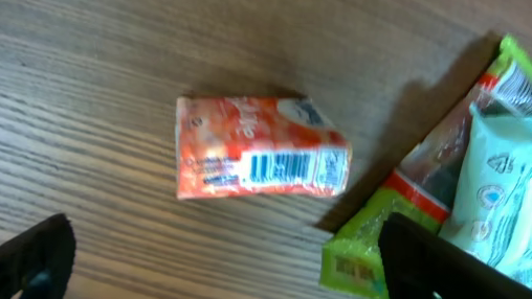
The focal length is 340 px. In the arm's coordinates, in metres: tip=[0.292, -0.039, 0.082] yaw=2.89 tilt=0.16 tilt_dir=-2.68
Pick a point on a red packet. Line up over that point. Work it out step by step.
Red packet: pixel (262, 146)
Where the gripper would land: (213, 164)
Offset right in the image ≈ 0.019 m
Offset up in the image ≈ 0.007 m
Image right, in the arm's axes = (cos(yaw), sin(yaw)) = (cos(2.89), sin(2.89)) = (-0.969, 0.249)
Image up, in the arm's axes = (-sin(yaw), cos(yaw)) = (-0.249, -0.969)
Move = offset right × image right + offset up × image up = 0.019 × (-0.969, 0.249) + 0.007 × (-0.249, -0.969) = (-0.020, -0.002) m
New position = tip + move = (0.292, -0.039) + (-0.020, -0.002) = (0.272, -0.041) m
Distance to move = √((-0.020)² + (-0.002)²) = 0.02010 m
Lined up to begin with (within 0.02 m)? 0.02010 ≥ 0.02, so no
